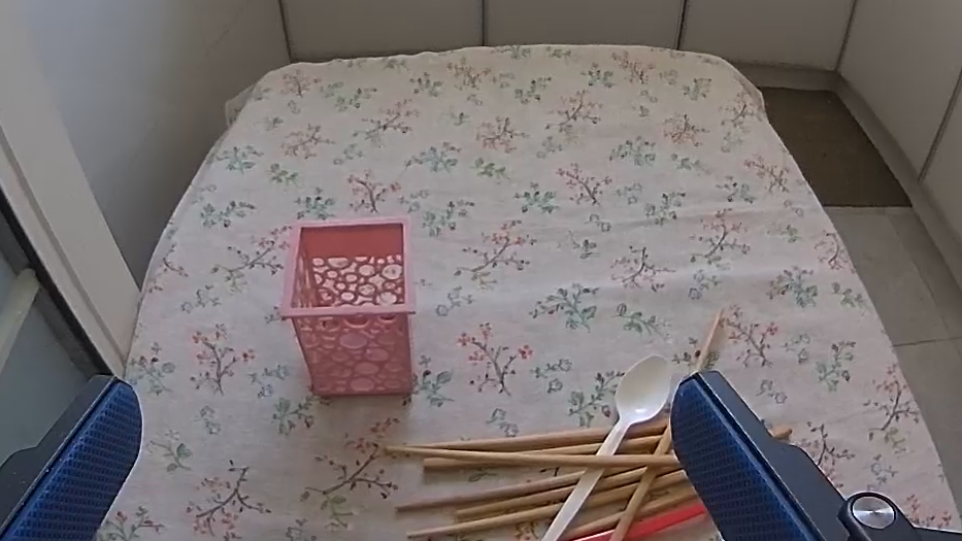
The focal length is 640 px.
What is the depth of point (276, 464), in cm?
38.4
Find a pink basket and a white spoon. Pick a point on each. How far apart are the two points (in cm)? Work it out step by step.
Pink basket: at (334, 339), depth ≈ 37.7 cm
White spoon: at (643, 391), depth ≈ 40.0 cm
Gap in the image plane ≈ 21.1 cm
Depth gap = 40.0 − 37.7 = 2.3 cm
Total distance = √(gap in the image plane² + depth gap²) = √(21.1² + 2.3²) = 21.2 cm
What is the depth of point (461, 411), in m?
0.41
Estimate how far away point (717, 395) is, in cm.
9.4
